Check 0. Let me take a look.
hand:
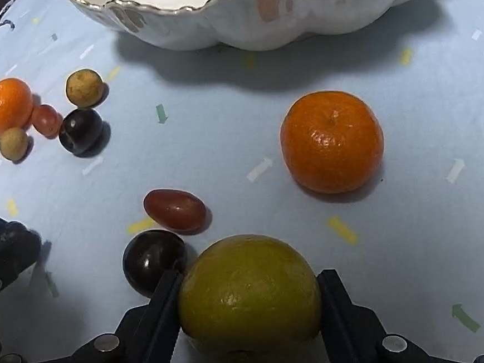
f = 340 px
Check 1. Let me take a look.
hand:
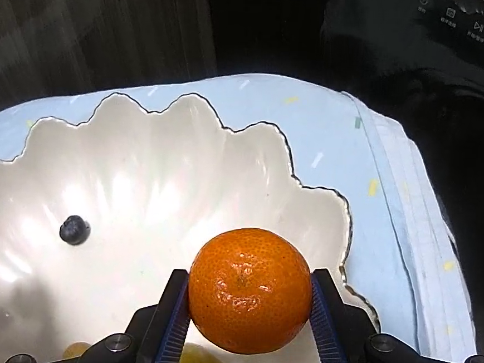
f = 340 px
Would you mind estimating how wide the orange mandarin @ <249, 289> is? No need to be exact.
4cm
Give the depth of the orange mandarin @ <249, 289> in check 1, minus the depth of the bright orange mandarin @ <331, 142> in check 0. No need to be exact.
-3cm
